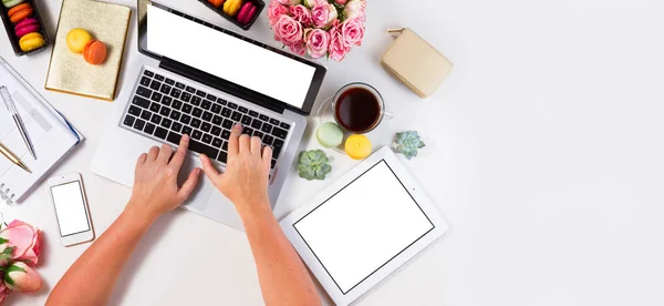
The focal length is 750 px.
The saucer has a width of 0.5ft.
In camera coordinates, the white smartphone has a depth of 4.3ft.
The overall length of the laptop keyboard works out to 0.9ft.
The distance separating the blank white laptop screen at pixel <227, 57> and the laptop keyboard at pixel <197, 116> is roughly 0.4ft.
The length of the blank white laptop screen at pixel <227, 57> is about 0.9ft.
